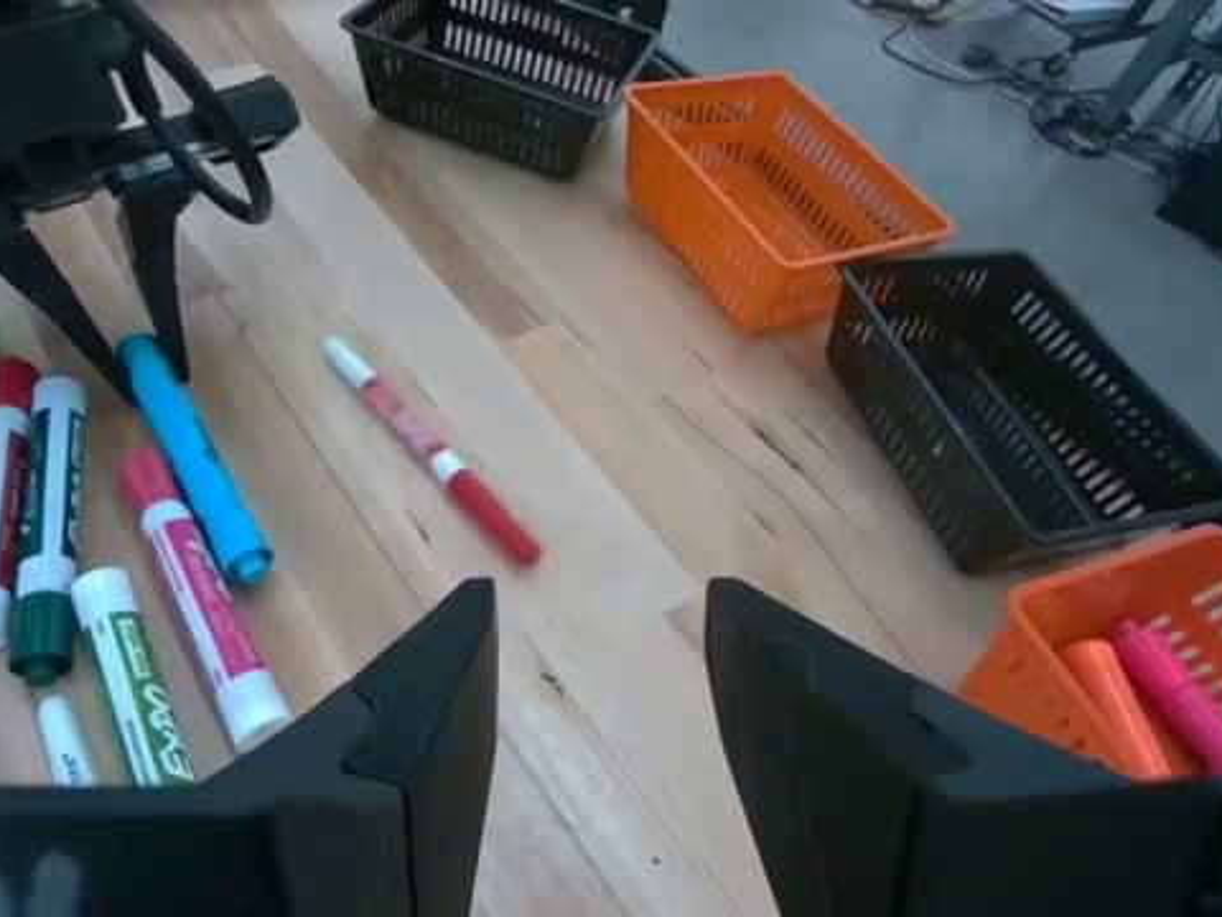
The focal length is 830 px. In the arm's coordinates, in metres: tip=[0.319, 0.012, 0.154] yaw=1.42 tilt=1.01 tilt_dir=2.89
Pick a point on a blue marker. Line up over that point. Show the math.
Blue marker: at (232, 533)
Where the gripper would land: (462, 867)
Gap right in the image ≈ -0.086 m
Gap up in the image ≈ 0.100 m
Image right, in the arm's axes = (cos(yaw), sin(yaw)) = (cos(1.42), sin(1.42)) = (0.150, 0.989)
Image up, in the arm's axes = (-sin(yaw), cos(yaw)) = (-0.989, 0.150)
Move = gap right × image right + gap up × image up = -0.086 × (0.150, 0.989) + 0.100 × (-0.989, 0.150) = (-0.112, -0.070) m
Target = tip + move = (0.319, 0.012) + (-0.112, -0.070) = (0.207, -0.058) m
Length of the move = √((-0.112)² + (-0.070)²) = 0.132 m
Lined up to begin with (within 0.02 m)? 0.132 ≥ 0.02, so no
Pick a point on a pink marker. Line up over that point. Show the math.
Pink marker: at (250, 704)
Where the gripper would land: (462, 867)
Gap right in the image ≈ -0.069 m
Gap up in the image ≈ 0.040 m
Image right, in the arm's axes = (cos(yaw), sin(yaw)) = (cos(1.42), sin(1.42)) = (0.150, 0.989)
Image up, in the arm's axes = (-sin(yaw), cos(yaw)) = (-0.989, 0.150)
Move = gap right × image right + gap up × image up = -0.069 × (0.150, 0.989) + 0.040 × (-0.989, 0.150) = (-0.050, -0.062) m
Target = tip + move = (0.319, 0.012) + (-0.050, -0.062) = (0.269, -0.050) m
Length of the move = √((-0.050)² + (-0.062)²) = 0.080 m
Lined up to begin with (within 0.02 m)? 0.080 ≥ 0.02, so no
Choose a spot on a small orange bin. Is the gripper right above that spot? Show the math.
Small orange bin: at (765, 192)
Where the gripper would land: (462, 867)
Gap right in the image ≈ 0.163 m
Gap up in the image ≈ 0.375 m
Image right, in the arm's axes = (cos(yaw), sin(yaw)) = (cos(1.42), sin(1.42)) = (0.150, 0.989)
Image up, in the arm's axes = (-sin(yaw), cos(yaw)) = (-0.989, 0.150)
Move = gap right × image right + gap up × image up = 0.163 × (0.150, 0.989) + 0.375 × (-0.989, 0.150) = (-0.346, 0.217) m
Target = tip + move = (0.319, 0.012) + (-0.346, 0.217) = (-0.027, 0.229) m
Length of the move = √((-0.346)² + 0.217²) = 0.408 m
Lined up (within 0.02 m)? 0.408 ≥ 0.02, so no
